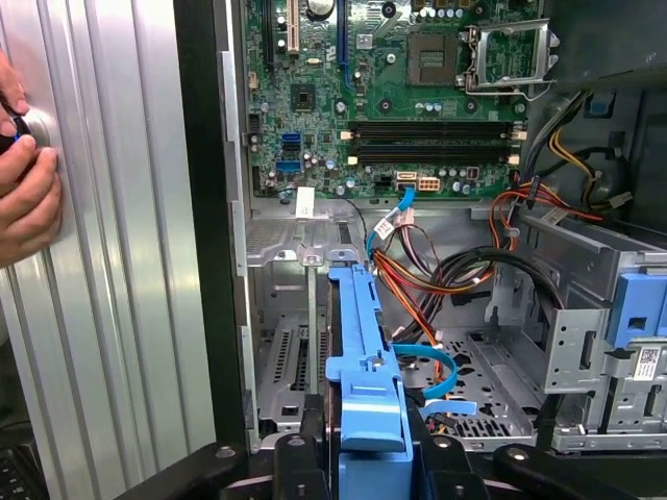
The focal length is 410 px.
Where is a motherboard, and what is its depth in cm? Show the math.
Position in the image: (362, 111)
Edge pixels: (248, 99), (525, 99)
Apparent span = 525 - 248 = 277 px
Real span ≈ 24.3 cm
Depth = focal length * real span / apparent span = 410 * 24.3 / 277 = 36.0 cm
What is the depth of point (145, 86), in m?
0.37
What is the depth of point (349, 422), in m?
0.12
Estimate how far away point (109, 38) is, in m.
0.36
